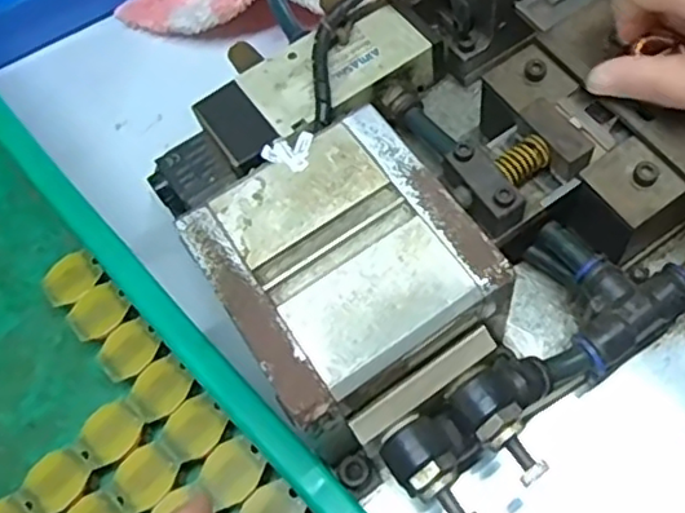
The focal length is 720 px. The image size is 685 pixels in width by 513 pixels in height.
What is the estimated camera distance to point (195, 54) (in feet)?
1.621

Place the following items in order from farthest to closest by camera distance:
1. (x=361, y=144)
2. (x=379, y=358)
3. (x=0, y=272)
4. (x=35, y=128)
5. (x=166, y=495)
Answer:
(x=35, y=128)
(x=0, y=272)
(x=166, y=495)
(x=361, y=144)
(x=379, y=358)

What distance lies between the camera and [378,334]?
247 mm

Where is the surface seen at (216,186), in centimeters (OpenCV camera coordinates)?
(-6.1, -3.6, 36.0)

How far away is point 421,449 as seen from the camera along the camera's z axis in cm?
26.9

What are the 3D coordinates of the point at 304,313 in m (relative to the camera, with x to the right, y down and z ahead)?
(-0.012, 0.018, 0.254)

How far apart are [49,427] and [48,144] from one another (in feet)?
0.598

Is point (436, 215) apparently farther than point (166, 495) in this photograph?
No

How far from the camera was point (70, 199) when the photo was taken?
35.5 centimetres

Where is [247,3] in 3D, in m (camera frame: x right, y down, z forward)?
(-0.059, -0.161, 0.444)

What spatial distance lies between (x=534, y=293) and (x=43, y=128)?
336 millimetres

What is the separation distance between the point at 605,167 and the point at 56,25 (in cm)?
38.1

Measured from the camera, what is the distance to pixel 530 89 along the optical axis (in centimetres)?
32.6

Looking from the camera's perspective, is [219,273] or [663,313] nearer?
[219,273]

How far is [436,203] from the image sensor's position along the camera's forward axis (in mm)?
265

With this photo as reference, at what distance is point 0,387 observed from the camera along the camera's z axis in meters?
0.403

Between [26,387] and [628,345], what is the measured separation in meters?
0.304

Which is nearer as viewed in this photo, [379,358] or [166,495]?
[379,358]

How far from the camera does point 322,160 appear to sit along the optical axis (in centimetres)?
27.9

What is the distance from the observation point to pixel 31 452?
0.383m

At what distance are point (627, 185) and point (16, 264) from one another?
0.336 meters

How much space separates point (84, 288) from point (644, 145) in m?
0.291

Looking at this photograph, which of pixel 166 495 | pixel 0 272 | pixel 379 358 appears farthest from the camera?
pixel 0 272
